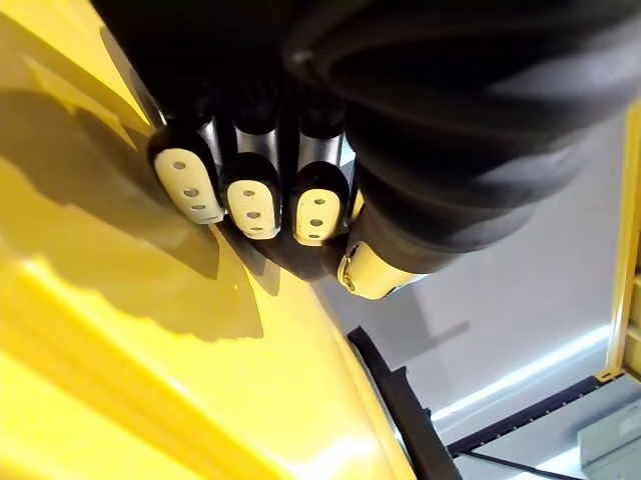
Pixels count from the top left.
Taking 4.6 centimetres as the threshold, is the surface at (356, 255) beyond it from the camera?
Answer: yes
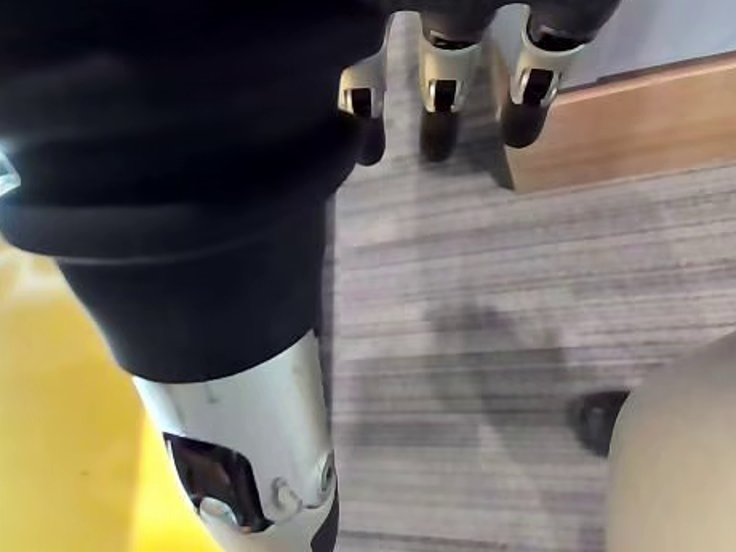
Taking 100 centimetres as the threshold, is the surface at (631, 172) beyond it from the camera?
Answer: no
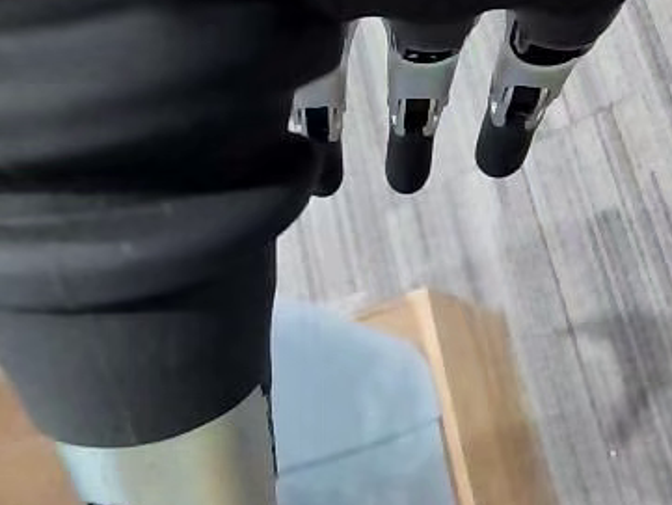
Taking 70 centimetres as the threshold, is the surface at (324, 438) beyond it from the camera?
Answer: no
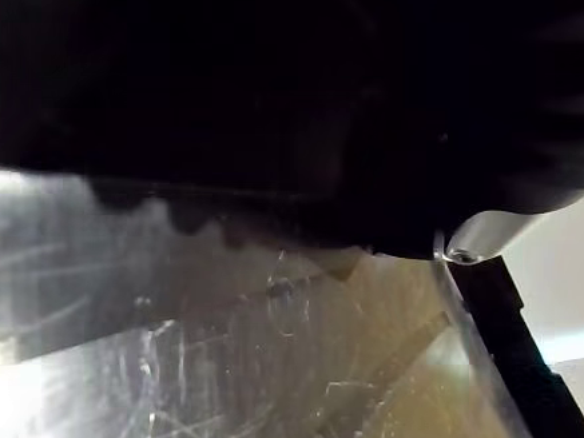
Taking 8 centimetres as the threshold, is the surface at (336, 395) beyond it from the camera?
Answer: yes
